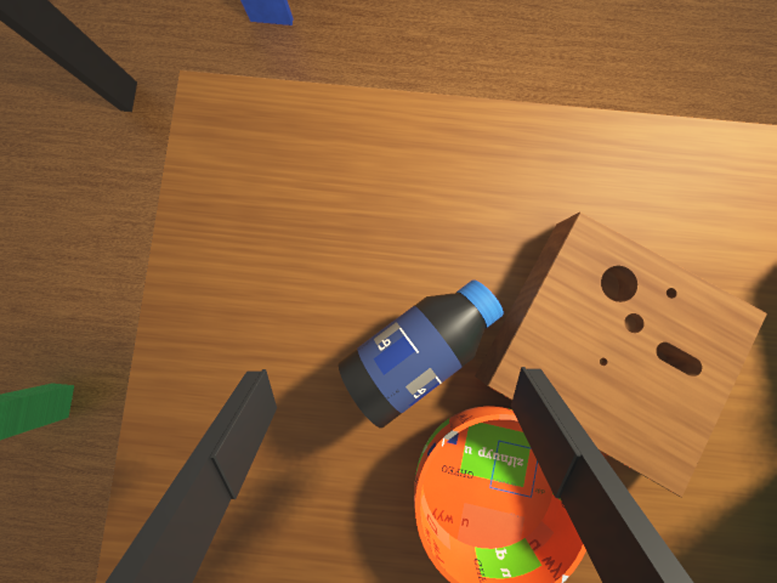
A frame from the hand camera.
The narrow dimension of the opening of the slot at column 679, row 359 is 1.2 centimeters.
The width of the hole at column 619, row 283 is 2.4 centimeters.
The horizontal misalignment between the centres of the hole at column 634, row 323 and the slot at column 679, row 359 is 3.6 centimeters.
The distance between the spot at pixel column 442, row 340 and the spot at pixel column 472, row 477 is 11.3 centimeters.
